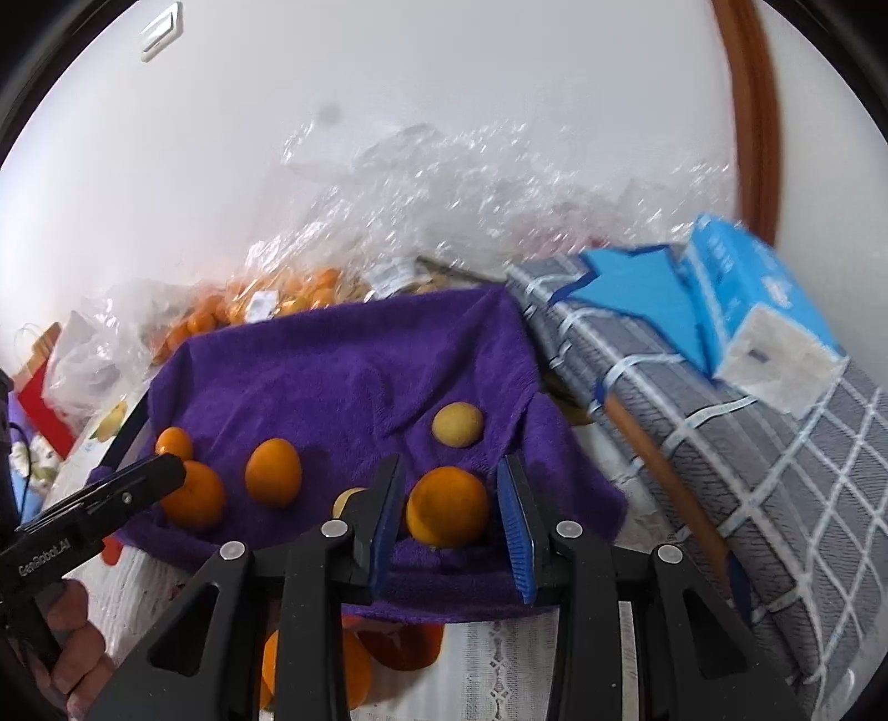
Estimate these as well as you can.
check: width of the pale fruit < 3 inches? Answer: Yes
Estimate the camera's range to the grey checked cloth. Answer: About 4.1 inches
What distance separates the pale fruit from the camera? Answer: About 6.8 inches
